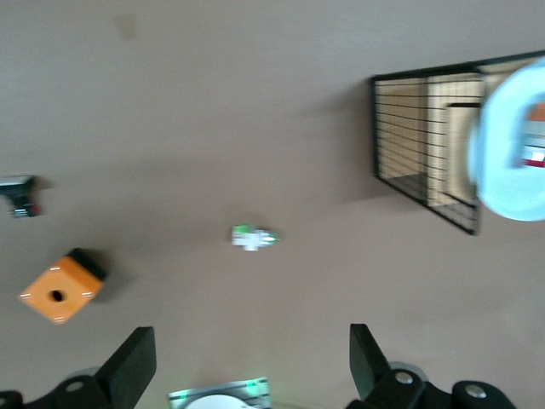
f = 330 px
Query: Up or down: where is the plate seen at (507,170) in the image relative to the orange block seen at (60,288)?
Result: Up
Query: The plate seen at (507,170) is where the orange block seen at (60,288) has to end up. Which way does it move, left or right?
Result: Right
